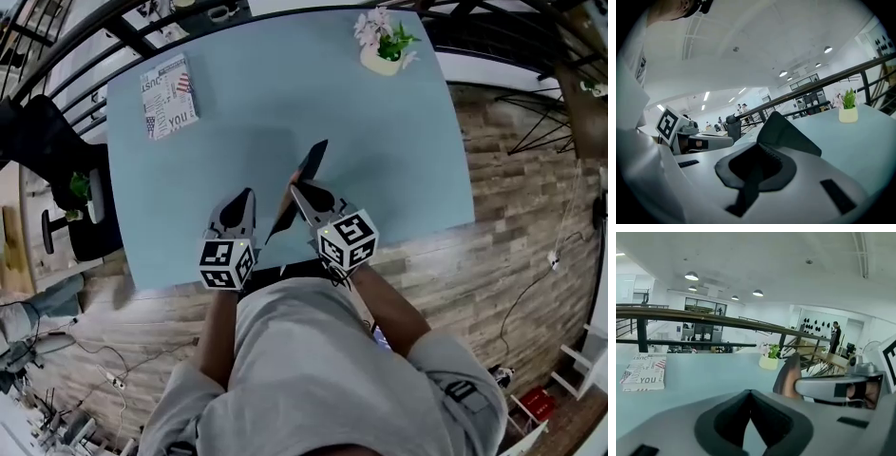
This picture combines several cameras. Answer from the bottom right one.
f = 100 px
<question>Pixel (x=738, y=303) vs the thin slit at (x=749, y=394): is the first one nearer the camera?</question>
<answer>no</answer>
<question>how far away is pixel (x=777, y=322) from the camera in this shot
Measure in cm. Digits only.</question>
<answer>543.6</answer>
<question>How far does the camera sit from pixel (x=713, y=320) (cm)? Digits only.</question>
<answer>67.6</answer>
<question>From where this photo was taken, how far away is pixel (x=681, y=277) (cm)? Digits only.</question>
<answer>400.5</answer>
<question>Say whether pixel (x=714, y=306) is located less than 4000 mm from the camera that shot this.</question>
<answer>no</answer>
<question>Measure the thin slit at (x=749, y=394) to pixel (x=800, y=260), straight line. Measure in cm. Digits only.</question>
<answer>434.1</answer>
